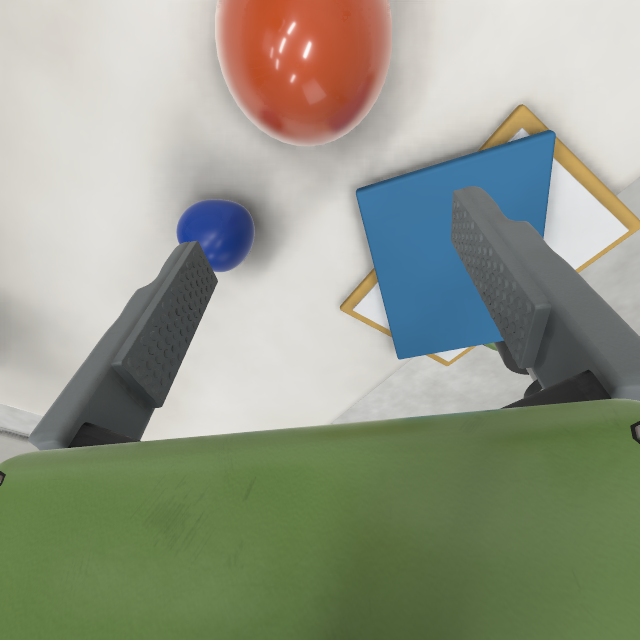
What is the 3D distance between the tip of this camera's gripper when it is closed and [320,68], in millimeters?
85

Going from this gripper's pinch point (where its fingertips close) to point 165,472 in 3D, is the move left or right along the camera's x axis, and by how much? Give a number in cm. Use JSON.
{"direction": "left", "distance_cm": 2.4}

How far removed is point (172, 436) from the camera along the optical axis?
552 mm

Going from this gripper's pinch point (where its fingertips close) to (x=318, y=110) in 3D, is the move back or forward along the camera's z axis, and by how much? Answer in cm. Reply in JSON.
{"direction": "forward", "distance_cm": 3.3}

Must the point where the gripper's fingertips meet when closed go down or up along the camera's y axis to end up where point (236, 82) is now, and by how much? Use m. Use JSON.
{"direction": "up", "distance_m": 0.093}

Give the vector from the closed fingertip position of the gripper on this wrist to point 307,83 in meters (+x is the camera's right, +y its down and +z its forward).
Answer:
(-0.007, -0.079, 0.018)

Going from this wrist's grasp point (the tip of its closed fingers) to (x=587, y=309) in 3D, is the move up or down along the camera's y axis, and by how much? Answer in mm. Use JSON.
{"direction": "down", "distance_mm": 31}

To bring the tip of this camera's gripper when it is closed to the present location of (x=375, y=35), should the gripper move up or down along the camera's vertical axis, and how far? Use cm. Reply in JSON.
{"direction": "up", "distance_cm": 10.6}

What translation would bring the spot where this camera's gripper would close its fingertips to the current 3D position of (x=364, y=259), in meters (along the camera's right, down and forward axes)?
(0.041, -0.024, 0.178)

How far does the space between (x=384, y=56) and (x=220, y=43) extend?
3.42 inches

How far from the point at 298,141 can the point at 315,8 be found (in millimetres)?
67

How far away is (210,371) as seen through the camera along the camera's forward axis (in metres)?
0.438

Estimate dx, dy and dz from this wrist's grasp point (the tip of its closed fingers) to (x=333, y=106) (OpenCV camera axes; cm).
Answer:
(0.6, -7.8, 3.4)

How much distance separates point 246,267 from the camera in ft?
1.084

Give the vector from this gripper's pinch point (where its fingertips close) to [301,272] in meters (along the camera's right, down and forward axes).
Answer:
(-0.019, -0.013, 0.190)

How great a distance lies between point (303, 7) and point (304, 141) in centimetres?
6.6

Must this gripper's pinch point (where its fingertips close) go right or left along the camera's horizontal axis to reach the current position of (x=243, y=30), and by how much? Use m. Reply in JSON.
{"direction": "left", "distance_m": 0.037}

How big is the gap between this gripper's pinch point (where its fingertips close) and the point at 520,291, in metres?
0.082

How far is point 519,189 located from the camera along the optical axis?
0.252 metres

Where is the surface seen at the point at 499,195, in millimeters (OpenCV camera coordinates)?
(136, -95, 255)
